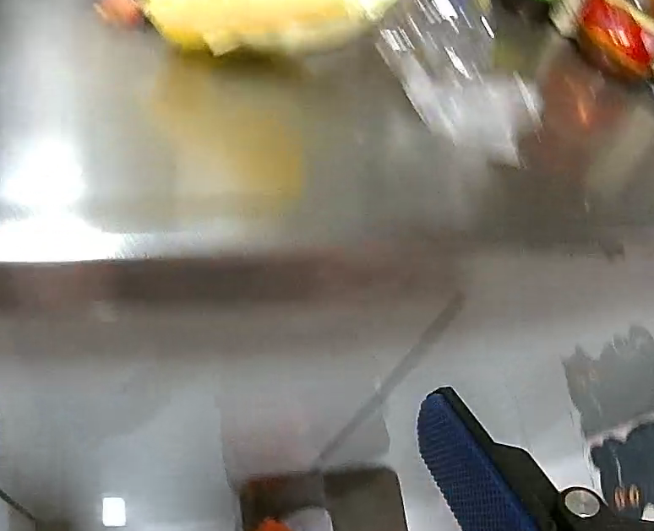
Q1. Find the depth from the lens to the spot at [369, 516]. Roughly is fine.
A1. About 62 cm.

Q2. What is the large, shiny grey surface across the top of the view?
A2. It is a metal counter.

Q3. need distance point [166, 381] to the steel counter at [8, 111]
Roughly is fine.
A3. About 19 cm.

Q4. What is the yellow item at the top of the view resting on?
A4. It is resting on the shiny metal counter.

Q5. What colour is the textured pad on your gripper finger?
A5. Dark blue

